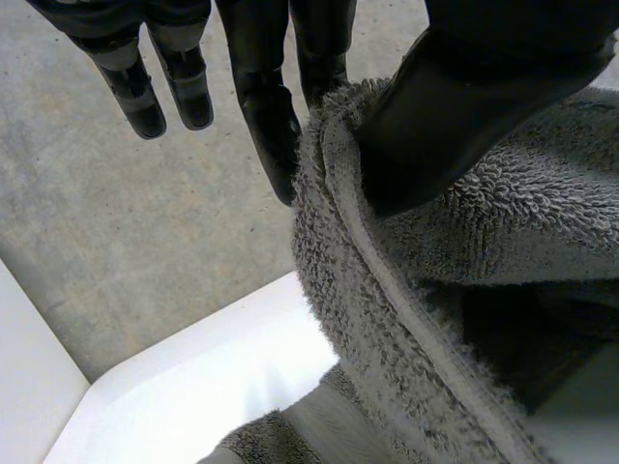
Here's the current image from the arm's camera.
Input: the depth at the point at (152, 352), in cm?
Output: roughly 62.4 cm
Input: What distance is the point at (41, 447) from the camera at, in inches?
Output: roughly 19.0 in
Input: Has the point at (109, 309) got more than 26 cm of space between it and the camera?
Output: yes
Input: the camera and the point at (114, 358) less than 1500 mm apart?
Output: yes
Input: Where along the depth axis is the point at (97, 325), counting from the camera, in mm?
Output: roughly 627 mm
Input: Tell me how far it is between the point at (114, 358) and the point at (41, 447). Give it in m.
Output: roughly 0.170 m
